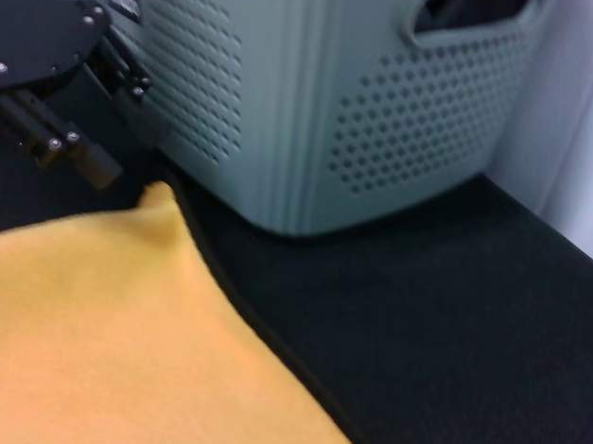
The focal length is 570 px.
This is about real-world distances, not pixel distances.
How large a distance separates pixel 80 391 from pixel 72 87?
1.101ft

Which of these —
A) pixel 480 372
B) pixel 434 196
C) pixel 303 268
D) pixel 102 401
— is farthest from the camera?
pixel 434 196

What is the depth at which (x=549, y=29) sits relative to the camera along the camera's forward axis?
1.524ft

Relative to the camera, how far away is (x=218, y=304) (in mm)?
312

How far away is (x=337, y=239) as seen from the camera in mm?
386

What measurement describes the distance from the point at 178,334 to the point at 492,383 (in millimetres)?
165

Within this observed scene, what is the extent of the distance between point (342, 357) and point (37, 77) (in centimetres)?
21.0

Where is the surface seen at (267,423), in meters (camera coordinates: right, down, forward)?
(-0.013, 0.090, 0.256)

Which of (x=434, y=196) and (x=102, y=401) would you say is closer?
(x=102, y=401)

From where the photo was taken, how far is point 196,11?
1.087 feet

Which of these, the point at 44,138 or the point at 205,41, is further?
the point at 205,41

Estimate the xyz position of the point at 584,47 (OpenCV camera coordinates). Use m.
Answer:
(0.221, -0.134, 0.443)

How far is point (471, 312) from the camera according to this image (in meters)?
0.345

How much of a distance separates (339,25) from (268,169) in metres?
0.097

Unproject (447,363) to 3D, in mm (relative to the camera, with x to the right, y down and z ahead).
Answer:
(81, 76, 309)

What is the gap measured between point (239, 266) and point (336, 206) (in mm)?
74

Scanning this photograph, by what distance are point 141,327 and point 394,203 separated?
196mm

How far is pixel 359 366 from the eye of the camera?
298 mm

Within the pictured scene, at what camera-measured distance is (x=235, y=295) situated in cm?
32.1

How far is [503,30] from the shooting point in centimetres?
36.7

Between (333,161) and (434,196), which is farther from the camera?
(434,196)

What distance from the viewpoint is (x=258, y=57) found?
0.311 m

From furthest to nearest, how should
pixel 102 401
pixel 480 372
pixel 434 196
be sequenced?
pixel 434 196, pixel 480 372, pixel 102 401
